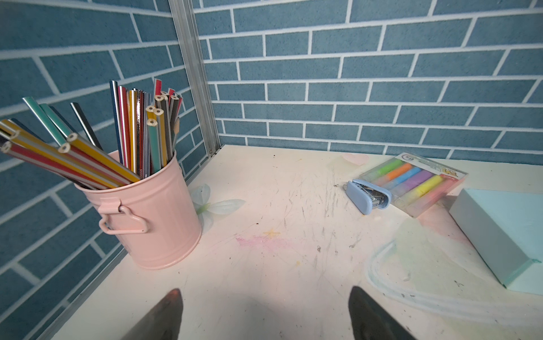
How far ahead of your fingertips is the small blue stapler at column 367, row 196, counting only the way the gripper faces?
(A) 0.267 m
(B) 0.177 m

(B) 0.177 m

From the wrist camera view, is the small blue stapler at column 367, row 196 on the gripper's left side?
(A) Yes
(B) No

(B) No

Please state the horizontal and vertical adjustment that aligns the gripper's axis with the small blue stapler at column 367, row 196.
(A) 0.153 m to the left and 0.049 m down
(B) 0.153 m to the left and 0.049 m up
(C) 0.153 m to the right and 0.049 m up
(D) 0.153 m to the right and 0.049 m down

(D) 0.153 m to the right and 0.049 m down

